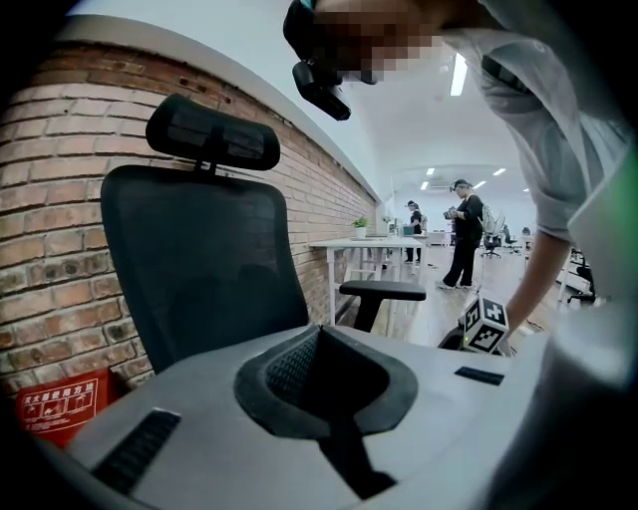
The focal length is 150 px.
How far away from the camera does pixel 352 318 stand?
119.9cm

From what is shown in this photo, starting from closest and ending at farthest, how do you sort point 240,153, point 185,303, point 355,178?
point 185,303 → point 240,153 → point 355,178

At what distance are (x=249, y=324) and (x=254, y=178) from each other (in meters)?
0.516

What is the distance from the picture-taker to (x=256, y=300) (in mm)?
380

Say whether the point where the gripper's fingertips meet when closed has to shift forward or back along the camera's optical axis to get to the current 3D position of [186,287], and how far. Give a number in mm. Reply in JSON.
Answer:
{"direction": "forward", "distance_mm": 148}

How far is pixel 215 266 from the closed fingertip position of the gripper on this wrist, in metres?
0.337

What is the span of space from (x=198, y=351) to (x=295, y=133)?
3.125ft

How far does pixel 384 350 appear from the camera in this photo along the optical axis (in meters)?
0.070

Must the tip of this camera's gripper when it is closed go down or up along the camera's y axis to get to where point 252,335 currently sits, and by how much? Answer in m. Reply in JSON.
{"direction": "down", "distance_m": 0.162}

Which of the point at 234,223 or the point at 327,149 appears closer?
the point at 234,223

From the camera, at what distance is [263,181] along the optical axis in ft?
1.857

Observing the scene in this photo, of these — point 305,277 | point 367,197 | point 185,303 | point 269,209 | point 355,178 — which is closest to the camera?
point 185,303

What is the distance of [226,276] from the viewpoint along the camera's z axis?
33.6 centimetres

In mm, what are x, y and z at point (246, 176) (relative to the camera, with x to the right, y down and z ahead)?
(-281, -290, 498)

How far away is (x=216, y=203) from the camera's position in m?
0.338

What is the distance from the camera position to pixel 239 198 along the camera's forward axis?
391 millimetres

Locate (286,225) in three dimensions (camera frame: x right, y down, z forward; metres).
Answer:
(-0.121, -0.098, 0.514)

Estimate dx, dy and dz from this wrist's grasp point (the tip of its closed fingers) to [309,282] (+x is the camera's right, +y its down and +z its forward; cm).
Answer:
(-8.1, 12.6, 81.2)

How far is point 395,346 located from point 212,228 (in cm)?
41.9

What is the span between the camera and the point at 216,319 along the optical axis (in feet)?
0.952

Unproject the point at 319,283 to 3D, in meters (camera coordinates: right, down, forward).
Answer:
(-0.012, 0.207, 1.028)

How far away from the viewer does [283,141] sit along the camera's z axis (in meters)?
0.610

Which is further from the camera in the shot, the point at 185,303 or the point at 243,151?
the point at 243,151

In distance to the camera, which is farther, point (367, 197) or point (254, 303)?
point (367, 197)

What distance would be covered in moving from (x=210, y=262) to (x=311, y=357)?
1.125 ft

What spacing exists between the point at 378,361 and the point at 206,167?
615 millimetres

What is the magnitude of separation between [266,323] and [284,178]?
61.4 cm
